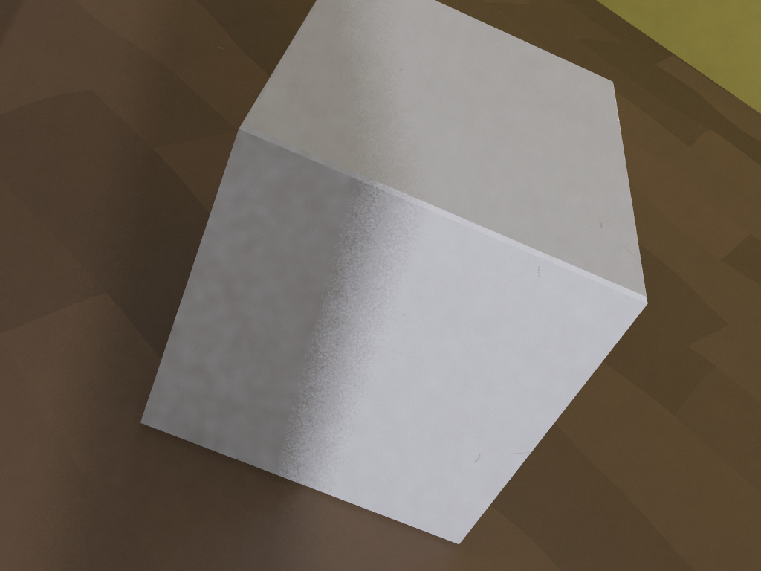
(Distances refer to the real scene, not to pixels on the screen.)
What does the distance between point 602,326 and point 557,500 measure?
89 mm

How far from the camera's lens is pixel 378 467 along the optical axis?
0.686 feet

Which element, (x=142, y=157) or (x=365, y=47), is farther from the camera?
(x=142, y=157)

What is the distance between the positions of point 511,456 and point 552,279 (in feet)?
0.164

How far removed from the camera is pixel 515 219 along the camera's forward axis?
6.82 inches

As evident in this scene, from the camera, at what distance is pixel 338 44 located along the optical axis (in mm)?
201

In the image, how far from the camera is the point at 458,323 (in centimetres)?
18.0

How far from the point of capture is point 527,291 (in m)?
0.173

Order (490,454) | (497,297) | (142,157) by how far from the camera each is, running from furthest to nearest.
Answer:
(142,157)
(490,454)
(497,297)

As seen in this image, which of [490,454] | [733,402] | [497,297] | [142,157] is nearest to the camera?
[497,297]

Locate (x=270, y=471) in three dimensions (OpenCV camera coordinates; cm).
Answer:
(-2.7, 4.5, 21.6)

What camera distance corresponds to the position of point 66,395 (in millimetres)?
211

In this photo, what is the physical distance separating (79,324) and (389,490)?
0.295 ft

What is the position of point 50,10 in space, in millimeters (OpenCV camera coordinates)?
(-125, -104, 335)

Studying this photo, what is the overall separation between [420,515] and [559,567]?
4.2 cm

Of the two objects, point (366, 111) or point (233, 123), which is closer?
point (366, 111)

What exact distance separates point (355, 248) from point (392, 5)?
0.286 feet

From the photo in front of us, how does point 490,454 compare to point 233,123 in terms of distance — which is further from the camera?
point 233,123

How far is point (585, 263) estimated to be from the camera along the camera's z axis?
171 mm

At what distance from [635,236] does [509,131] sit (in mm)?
37

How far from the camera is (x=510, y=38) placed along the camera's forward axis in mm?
246

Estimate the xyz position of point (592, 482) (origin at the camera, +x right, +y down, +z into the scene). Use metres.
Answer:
(0.062, 0.057, 0.258)

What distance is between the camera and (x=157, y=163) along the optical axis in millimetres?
291
